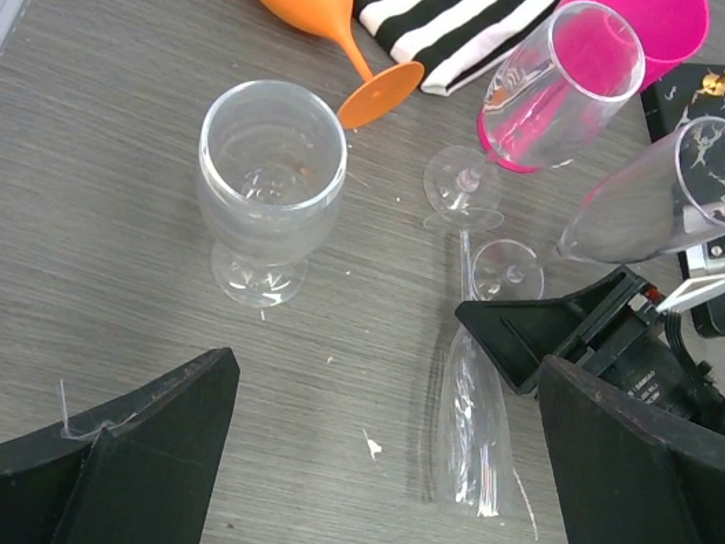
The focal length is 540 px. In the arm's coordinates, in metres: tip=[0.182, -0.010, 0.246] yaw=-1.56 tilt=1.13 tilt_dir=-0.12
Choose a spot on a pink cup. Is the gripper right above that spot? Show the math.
Pink cup: pixel (663, 4)
Where the gripper would land: (299, 402)
Error right in the picture ≈ 0.198 m
Error up in the picture ≈ 0.242 m
Picture right, in the arm's axes = (cos(yaw), sin(yaw)) = (cos(-1.56), sin(-1.56)) = (0.011, -1.000)
Picture up, in the arm's axes = (-sin(yaw), cos(yaw)) = (1.000, 0.011)
Move = error right * picture right + error up * picture up = 0.198 * (0.011, -1.000) + 0.242 * (1.000, 0.011) = (0.244, -0.195) m
Goal = tip + move = (0.182, -0.010) + (0.244, -0.195) = (0.426, -0.205) m
Length of the move = sqrt(0.244^2 + (-0.195)^2) = 0.312 m
Lined up (within 0.02 m)? 0.312 >= 0.02, so no
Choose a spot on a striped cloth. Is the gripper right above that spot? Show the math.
Striped cloth: pixel (456, 22)
Where the gripper would land: (299, 402)
Error right in the picture ≈ 0.113 m
Error up in the picture ≈ 0.321 m
Picture right, in the arm's axes = (cos(yaw), sin(yaw)) = (cos(-1.56), sin(-1.56)) = (0.011, -1.000)
Picture up, in the arm's axes = (-sin(yaw), cos(yaw)) = (1.000, 0.011)
Move = error right * picture right + error up * picture up = 0.113 * (0.011, -1.000) + 0.321 * (1.000, 0.011) = (0.322, -0.109) m
Goal = tip + move = (0.182, -0.010) + (0.322, -0.109) = (0.504, -0.119) m
Length of the move = sqrt(0.322^2 + (-0.109)^2) = 0.340 m
Lined up (within 0.02 m)? 0.340 >= 0.02, so no
